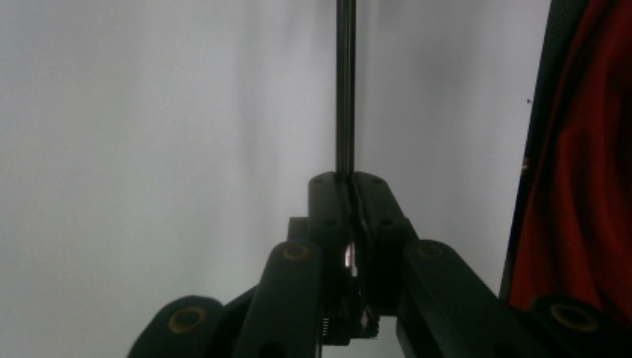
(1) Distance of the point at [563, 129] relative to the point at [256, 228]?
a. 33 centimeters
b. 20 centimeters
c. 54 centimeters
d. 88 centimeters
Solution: b. 20 centimeters
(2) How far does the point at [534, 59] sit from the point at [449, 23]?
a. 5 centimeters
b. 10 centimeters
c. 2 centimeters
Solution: a. 5 centimeters
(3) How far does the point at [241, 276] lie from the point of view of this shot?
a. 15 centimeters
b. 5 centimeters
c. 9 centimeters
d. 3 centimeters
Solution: a. 15 centimeters
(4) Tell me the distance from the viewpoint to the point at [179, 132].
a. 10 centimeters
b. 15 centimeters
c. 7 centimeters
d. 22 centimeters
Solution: b. 15 centimeters
